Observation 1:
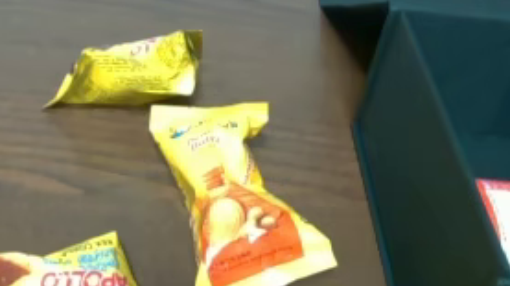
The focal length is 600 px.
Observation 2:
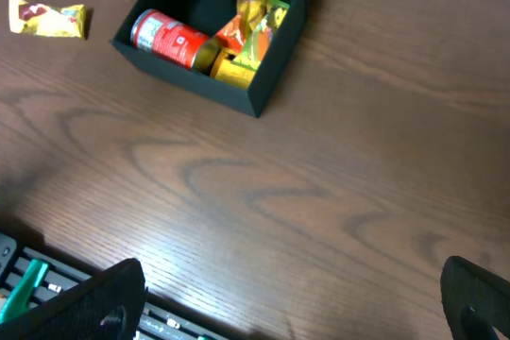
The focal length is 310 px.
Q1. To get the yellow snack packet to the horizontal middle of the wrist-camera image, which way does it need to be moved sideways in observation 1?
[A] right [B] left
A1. [A]

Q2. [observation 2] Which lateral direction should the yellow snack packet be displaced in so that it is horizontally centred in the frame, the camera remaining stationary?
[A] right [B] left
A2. [A]

